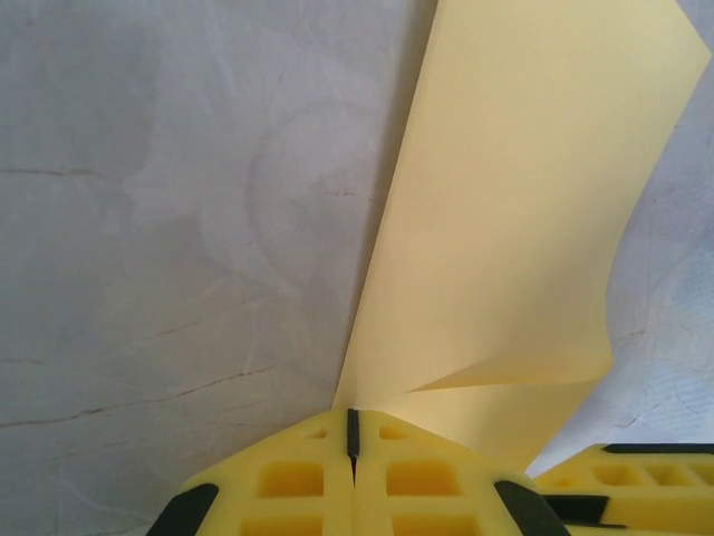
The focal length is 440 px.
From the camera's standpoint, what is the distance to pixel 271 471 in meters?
0.070

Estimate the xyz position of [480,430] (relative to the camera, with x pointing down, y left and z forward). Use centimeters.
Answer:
(4.6, -3.7, 12.6)

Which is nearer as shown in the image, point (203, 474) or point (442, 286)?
point (203, 474)

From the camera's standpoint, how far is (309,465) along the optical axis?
0.069 metres

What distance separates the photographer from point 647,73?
0.118 meters

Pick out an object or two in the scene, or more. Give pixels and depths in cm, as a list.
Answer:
- sheet [524, 201]: 10.5 cm

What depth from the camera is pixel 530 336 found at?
0.410ft

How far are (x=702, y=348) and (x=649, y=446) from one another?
0.476 ft

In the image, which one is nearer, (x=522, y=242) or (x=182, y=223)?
(x=182, y=223)

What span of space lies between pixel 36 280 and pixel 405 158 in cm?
6.1

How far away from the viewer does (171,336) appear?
0.067 m

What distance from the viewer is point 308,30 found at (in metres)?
0.065

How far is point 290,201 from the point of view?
2.81 inches

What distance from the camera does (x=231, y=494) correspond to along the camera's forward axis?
0.060m

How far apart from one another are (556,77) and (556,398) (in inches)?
4.02

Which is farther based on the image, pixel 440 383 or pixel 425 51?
pixel 440 383

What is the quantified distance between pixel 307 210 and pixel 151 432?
44mm

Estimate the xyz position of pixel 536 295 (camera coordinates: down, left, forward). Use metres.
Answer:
(0.007, -0.051, 0.120)
